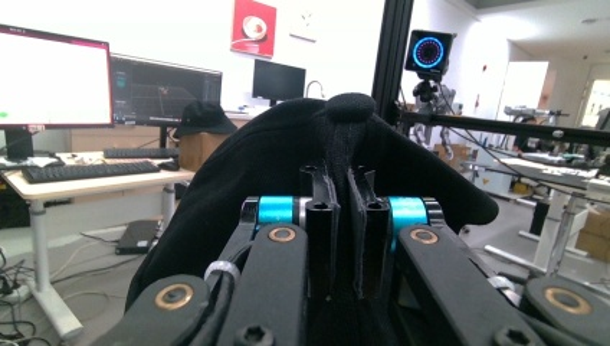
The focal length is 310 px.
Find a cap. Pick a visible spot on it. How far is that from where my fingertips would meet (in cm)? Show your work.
Where the fingertips would meet: pixel (333, 190), depth: about 11.2 cm
Cap: pixel (205, 117), depth: about 140.5 cm
Forward = object depth - fingertip depth = 140.5 - 11.2 = 129.3 cm
Right of the fingertips: about -45.6 cm
Down from the fingertips: about -25.3 cm
Distance = sqrt(forward^2 + right^2 + down^2) = sqrt(129.3^2 + (-45.6)^2 + (-25.3)^2) = 139.4 cm
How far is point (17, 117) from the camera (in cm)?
115.3
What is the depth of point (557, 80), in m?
5.04
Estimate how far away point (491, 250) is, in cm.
242.4
